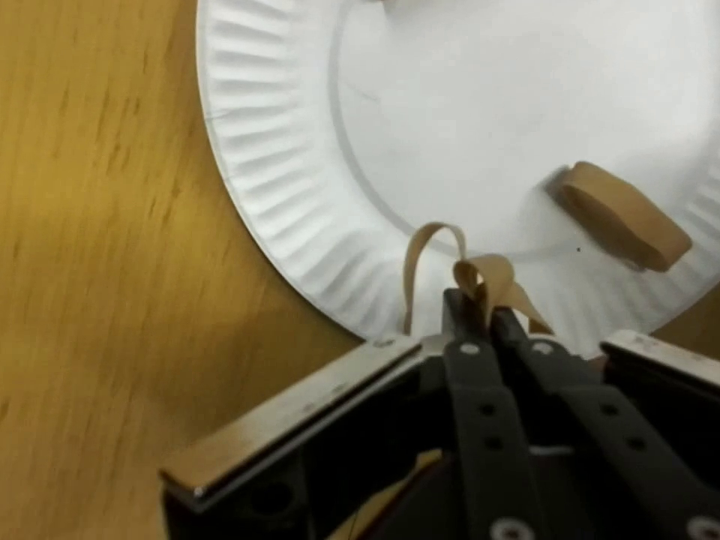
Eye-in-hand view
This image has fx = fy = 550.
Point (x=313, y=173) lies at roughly 20.4 centimeters from the camera.
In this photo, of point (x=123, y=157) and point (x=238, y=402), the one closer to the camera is point (x=123, y=157).
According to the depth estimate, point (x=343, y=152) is 20.4 centimeters from the camera.
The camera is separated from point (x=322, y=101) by 19.8 centimeters.
